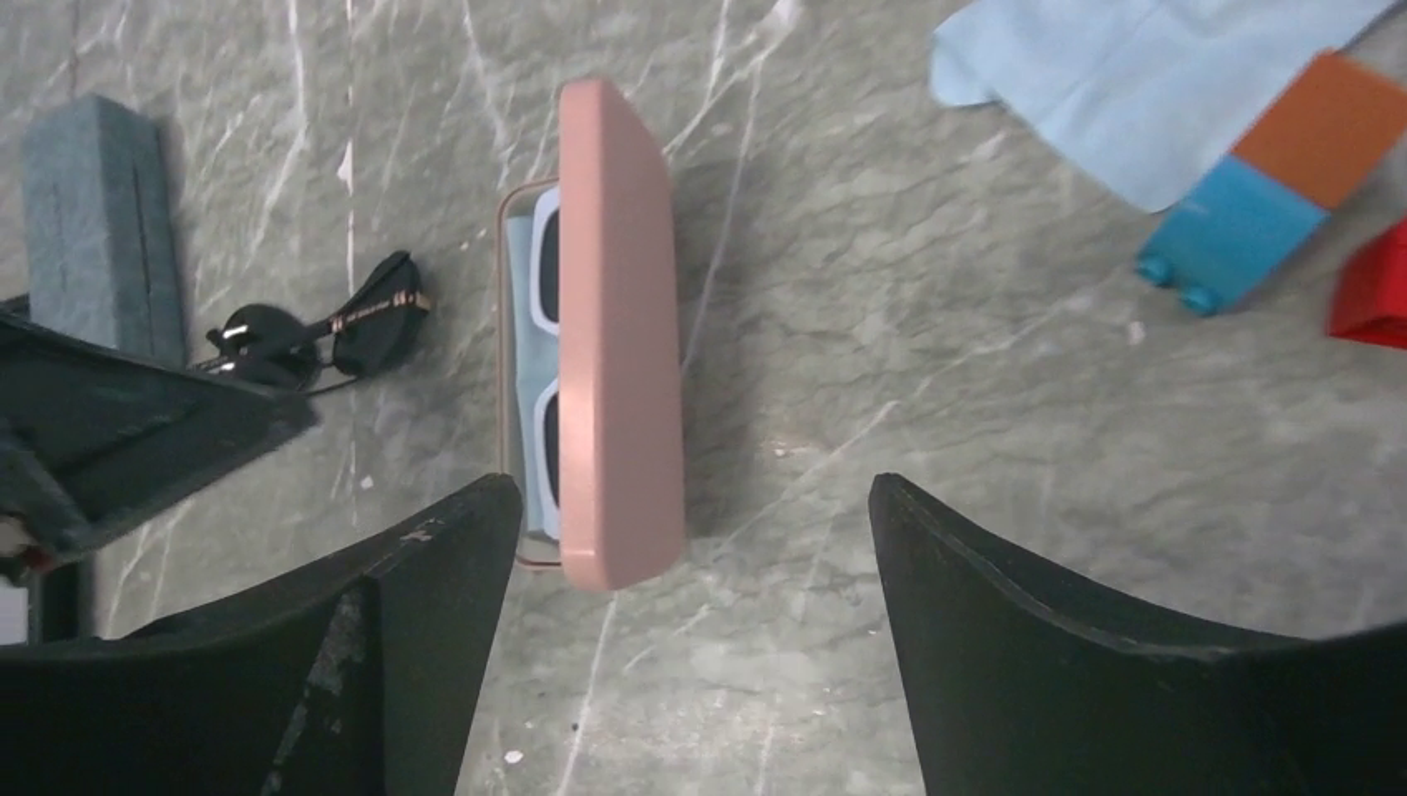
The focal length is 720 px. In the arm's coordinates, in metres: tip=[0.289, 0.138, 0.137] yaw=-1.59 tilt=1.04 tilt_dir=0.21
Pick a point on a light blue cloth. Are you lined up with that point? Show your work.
Light blue cloth: pixel (1140, 82)
Spot straight below the gripper: (827, 486)
Gap right in the image ≈ 0.112 m
Gap up in the image ≈ 0.138 m
Image right, in the arm's axes = (cos(yaw), sin(yaw)) = (cos(-1.59), sin(-1.59)) = (-0.019, -1.000)
Image up, in the arm's axes = (-sin(yaw), cos(yaw)) = (1.000, -0.019)
Move = gap right · image right + gap up · image up = 0.112 · (-0.019, -1.000) + 0.138 · (1.000, -0.019) = (0.136, -0.115) m
Target = tip + move = (0.289, 0.138) + (0.136, -0.115) = (0.425, 0.023) m
Length of the move = √(0.136² + (-0.115)²) = 0.178 m
Lined up (within 0.02 m)? 0.178 ≥ 0.02, so no
